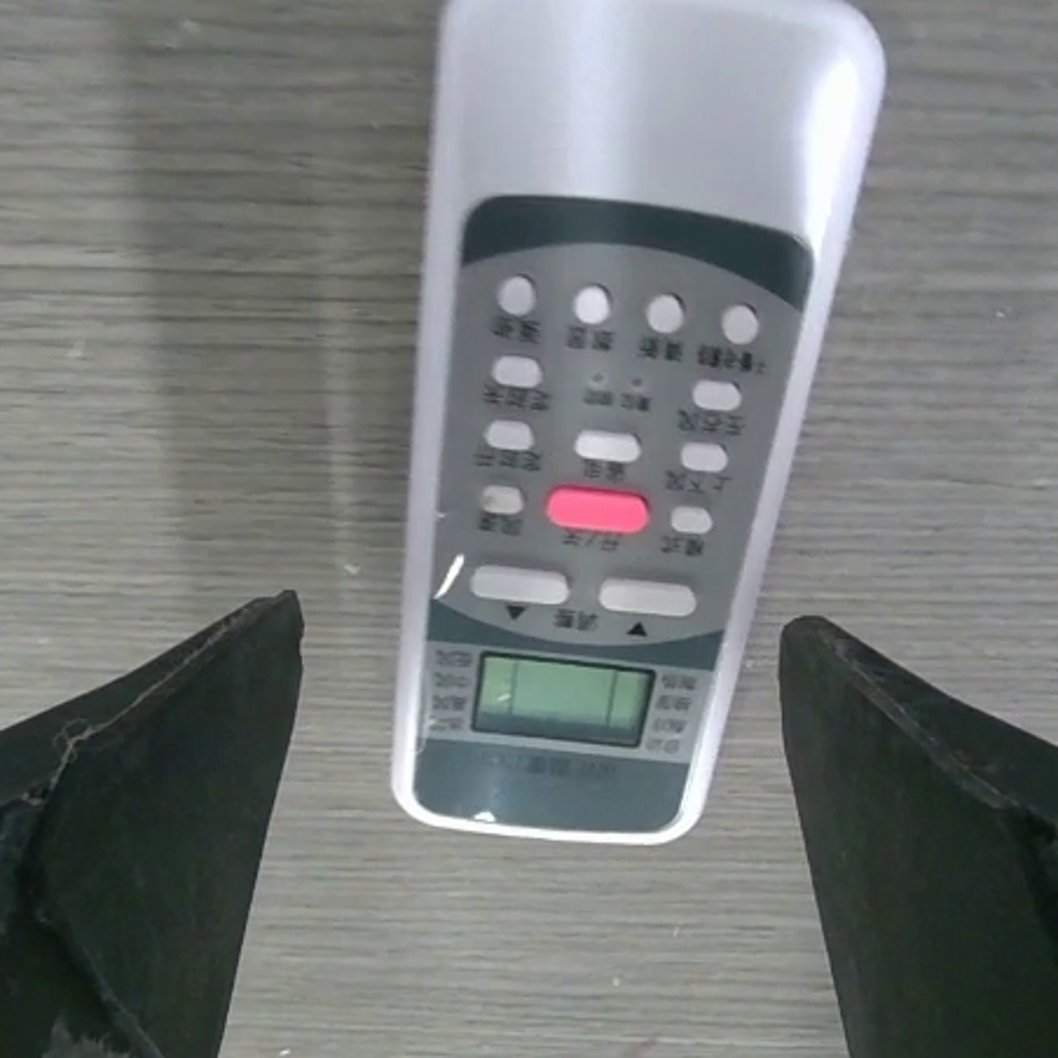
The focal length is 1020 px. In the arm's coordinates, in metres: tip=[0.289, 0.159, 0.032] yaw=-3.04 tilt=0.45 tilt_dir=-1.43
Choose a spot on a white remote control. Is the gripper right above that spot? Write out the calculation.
White remote control: pixel (656, 111)
Going straight down, the gripper lands at: (536, 615)
Gap right in the image ≈ 0.014 m
Gap up in the image ≈ 0.071 m
Image right, in the arm's axes = (cos(yaw), sin(yaw)) = (cos(-3.04), sin(-3.04)) = (-0.995, -0.101)
Image up, in the arm's axes = (-sin(yaw), cos(yaw)) = (0.101, -0.995)
Move = gap right * image right + gap up * image up = 0.014 * (-0.995, -0.101) + 0.071 * (0.101, -0.995) = (-0.007, -0.072) m
New position = tip + move = (0.289, 0.159) + (-0.007, -0.072) = (0.282, 0.087) m
Length of the move = sqrt((-0.007)^2 + (-0.072)^2) = 0.072 m
Lined up (within 0.02 m)? 0.072 >= 0.02, so no
